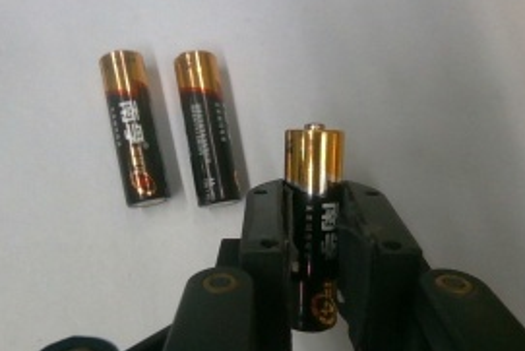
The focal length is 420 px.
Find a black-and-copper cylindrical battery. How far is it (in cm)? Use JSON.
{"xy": [194, 64], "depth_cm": 13.5}
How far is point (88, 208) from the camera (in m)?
0.14
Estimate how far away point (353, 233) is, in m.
0.08
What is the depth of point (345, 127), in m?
0.14
